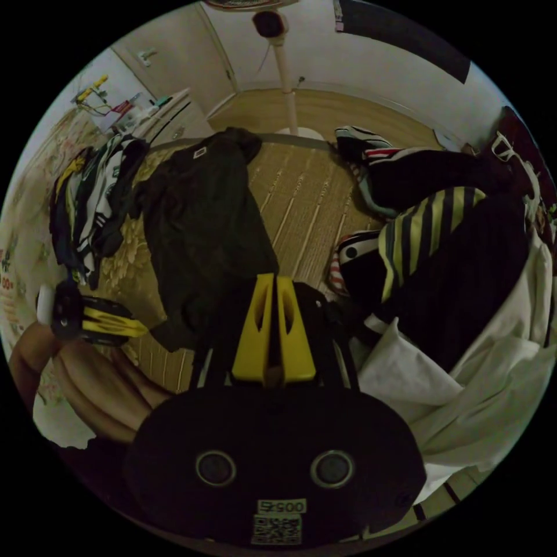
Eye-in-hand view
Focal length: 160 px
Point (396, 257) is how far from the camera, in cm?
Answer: Close to 20.9 centimeters.
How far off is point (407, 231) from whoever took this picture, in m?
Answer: Roughly 0.192 meters from the viewpoint.
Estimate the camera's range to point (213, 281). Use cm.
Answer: Around 36.2 centimeters.
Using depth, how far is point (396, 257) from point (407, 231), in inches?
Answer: About 1.7 inches.
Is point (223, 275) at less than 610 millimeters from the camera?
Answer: Yes.
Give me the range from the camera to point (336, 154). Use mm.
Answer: I'd estimate 363 millimeters.
